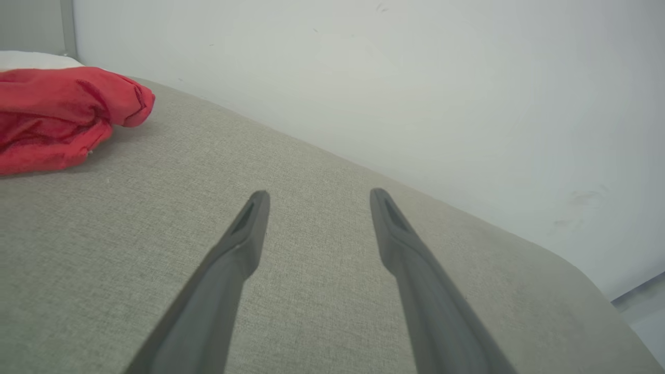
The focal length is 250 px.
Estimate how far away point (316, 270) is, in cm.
25.0
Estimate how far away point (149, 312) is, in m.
0.172
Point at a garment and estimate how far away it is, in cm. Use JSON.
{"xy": [57, 115], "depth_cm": 20.4}
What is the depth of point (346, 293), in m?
0.243
